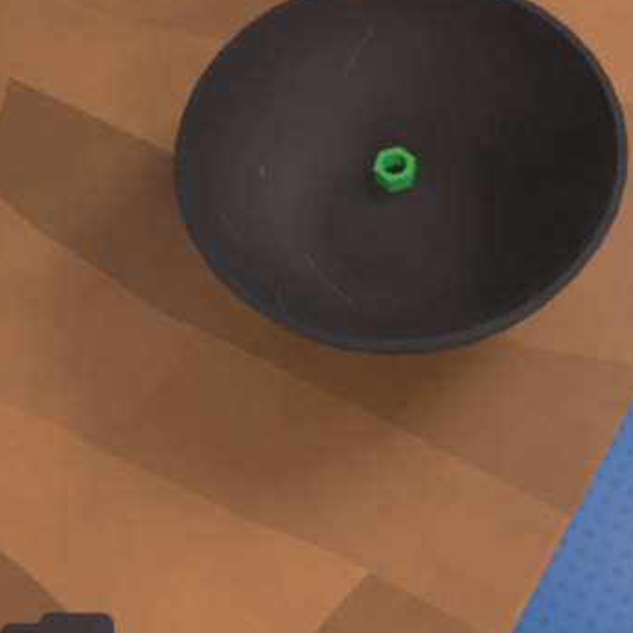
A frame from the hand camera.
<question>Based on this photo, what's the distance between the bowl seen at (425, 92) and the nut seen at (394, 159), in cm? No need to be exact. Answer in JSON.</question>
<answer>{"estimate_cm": 3}</answer>
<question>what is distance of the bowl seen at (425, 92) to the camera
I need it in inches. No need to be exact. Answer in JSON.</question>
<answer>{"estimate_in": 14}</answer>
